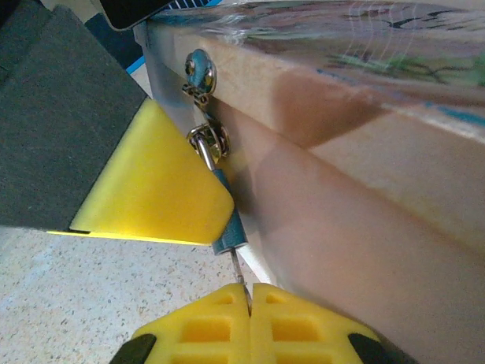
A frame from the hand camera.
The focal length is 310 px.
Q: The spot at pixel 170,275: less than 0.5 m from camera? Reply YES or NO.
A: YES.
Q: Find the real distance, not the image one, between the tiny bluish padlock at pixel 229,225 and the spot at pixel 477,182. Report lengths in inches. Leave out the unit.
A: 2.6
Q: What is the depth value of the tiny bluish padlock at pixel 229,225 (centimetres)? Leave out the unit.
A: 9.3
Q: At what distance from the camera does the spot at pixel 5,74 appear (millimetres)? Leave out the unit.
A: 72
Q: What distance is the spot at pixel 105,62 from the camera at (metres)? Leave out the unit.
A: 0.074
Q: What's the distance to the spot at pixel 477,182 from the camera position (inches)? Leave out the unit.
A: 1.4
